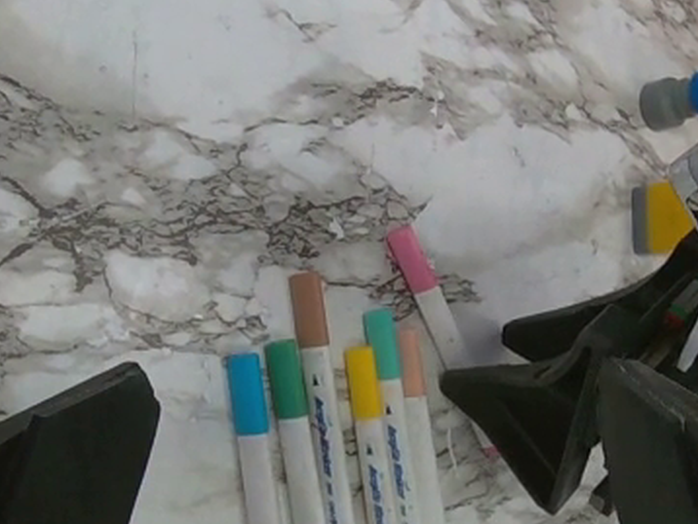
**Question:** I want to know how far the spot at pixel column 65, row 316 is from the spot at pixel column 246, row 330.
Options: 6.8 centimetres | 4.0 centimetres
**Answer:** 6.8 centimetres

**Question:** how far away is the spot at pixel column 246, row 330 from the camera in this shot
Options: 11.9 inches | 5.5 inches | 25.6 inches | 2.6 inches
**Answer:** 11.9 inches

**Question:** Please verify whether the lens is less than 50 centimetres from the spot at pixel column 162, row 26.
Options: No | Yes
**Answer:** Yes

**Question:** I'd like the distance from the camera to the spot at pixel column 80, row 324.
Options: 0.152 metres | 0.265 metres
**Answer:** 0.265 metres

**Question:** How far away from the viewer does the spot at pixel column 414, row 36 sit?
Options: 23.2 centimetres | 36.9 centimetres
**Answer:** 36.9 centimetres

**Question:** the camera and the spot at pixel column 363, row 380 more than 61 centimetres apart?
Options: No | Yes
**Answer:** No

